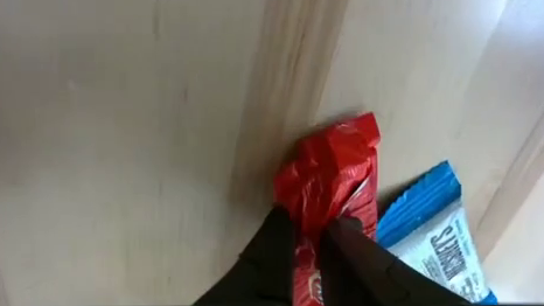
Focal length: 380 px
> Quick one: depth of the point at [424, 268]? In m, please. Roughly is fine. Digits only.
0.13
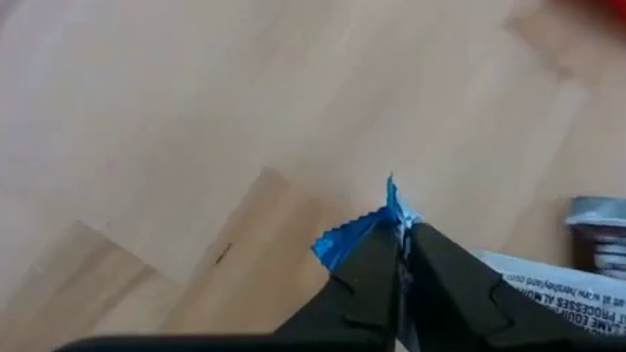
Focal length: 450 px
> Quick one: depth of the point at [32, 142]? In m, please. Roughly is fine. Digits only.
0.16
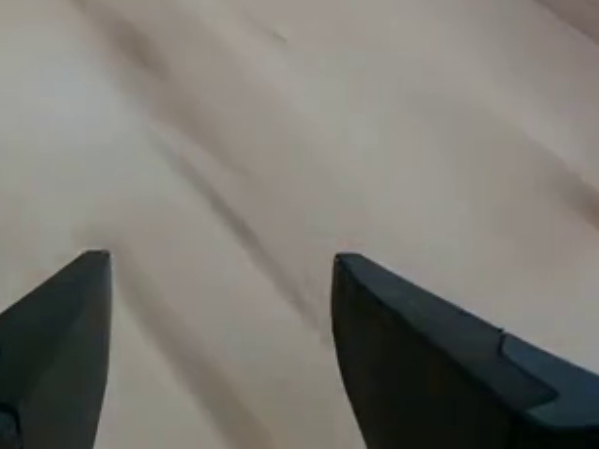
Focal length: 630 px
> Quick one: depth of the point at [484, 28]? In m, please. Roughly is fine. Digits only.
0.22
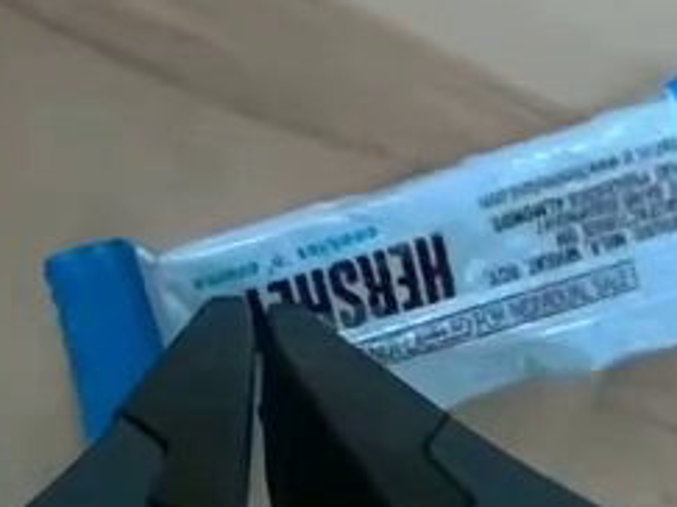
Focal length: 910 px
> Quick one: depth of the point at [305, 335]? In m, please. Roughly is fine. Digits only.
0.10
